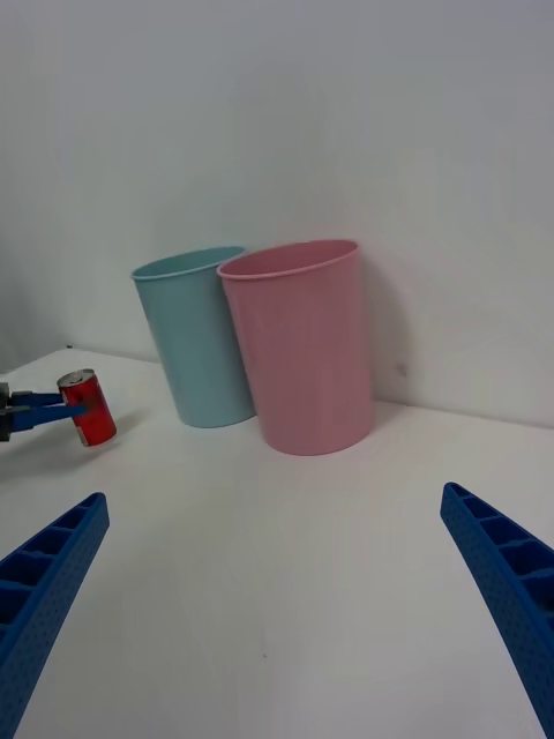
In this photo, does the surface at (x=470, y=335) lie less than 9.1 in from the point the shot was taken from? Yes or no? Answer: No
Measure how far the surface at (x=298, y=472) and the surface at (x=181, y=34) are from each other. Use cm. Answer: Between the surface at (x=298, y=472) and the surface at (x=181, y=34), the distance is 55.7 cm.
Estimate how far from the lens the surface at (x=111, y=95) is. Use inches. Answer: The depth of the surface at (x=111, y=95) is 26.6 in.
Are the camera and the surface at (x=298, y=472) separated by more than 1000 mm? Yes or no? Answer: No
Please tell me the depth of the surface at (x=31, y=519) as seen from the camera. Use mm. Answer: Measured from the camera, the surface at (x=31, y=519) is 524 mm away.
